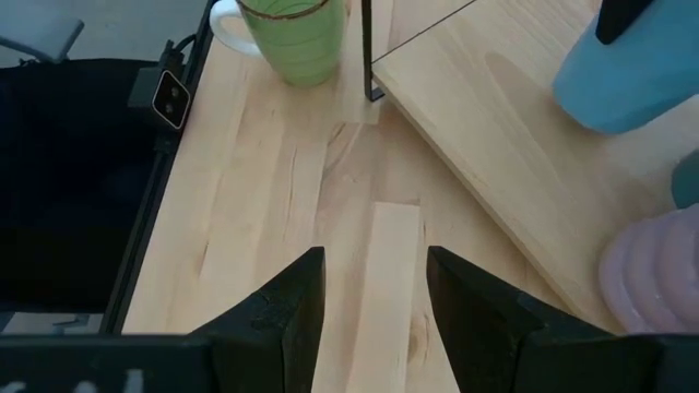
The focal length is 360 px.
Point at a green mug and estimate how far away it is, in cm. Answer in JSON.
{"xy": [295, 26], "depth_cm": 27.5}
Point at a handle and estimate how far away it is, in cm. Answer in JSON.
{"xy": [234, 44], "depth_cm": 33.2}
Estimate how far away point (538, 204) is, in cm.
26.8
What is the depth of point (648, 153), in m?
0.274
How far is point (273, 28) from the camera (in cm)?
27.8
